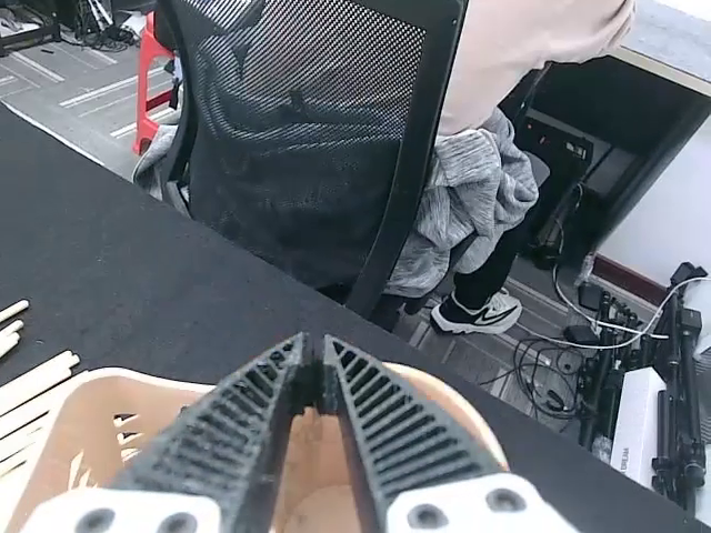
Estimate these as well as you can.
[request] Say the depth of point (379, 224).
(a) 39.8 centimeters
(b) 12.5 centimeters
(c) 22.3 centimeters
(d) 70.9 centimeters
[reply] (d) 70.9 centimeters
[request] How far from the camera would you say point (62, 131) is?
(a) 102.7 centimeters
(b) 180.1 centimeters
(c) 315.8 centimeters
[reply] (b) 180.1 centimeters
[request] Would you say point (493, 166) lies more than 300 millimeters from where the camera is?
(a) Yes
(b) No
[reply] (a) Yes
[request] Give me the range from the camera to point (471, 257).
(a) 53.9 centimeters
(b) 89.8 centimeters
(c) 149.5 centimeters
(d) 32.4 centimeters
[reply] (b) 89.8 centimeters
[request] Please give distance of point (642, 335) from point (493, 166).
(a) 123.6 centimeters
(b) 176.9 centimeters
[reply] (a) 123.6 centimeters
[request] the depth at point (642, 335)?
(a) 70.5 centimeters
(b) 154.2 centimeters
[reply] (b) 154.2 centimeters
